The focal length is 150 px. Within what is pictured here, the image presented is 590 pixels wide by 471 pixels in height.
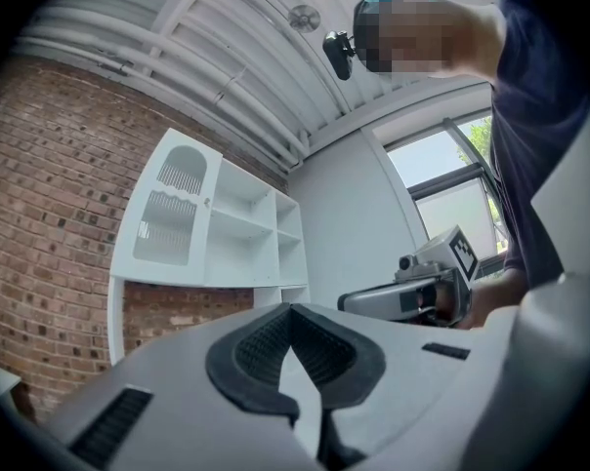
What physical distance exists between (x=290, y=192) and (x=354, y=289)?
123.9 centimetres

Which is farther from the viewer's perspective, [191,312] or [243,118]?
[243,118]

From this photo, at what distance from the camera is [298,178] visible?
1.68 meters

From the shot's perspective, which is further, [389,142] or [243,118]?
[389,142]

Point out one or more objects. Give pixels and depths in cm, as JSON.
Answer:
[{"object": "door", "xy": [169, 215], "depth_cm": 44.7}]

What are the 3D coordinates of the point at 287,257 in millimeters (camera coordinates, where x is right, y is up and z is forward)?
(-55, -170, 1094)

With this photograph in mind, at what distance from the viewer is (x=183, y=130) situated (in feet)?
2.59

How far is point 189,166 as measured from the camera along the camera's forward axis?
520 mm

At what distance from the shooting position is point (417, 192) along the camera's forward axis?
109.8 centimetres

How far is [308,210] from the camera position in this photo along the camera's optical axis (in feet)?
4.88

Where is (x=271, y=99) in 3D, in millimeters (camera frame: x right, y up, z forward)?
(-225, 1338, 1129)

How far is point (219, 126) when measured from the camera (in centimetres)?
102.1

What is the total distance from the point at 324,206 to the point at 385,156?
2.368 ft

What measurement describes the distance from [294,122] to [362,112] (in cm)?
74.1

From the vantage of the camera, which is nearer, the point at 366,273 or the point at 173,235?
the point at 173,235

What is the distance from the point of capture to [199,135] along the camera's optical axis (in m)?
0.91

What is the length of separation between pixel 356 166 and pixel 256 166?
38.63 inches

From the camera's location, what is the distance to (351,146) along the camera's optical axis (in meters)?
1.34
